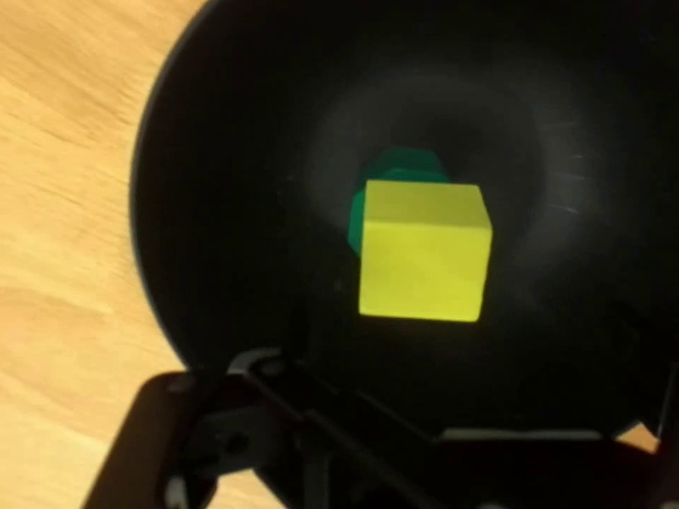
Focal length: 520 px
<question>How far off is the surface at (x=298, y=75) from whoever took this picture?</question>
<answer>Estimated at 0.171 m.</answer>
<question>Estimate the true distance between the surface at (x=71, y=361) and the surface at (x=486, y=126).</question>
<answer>Close to 0.215 m.</answer>
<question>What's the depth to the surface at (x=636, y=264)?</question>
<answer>0.172 m.</answer>
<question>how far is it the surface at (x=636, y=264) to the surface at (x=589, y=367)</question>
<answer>roughly 0.039 m</answer>
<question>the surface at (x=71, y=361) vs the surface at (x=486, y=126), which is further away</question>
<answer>My answer is the surface at (x=71, y=361).</answer>
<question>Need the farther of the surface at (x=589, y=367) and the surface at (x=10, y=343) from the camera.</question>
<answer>the surface at (x=10, y=343)</answer>
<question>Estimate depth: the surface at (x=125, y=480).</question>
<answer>It's 0.084 m away.</answer>
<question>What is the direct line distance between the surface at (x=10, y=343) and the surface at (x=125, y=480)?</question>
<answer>That's roughly 0.204 m.</answer>
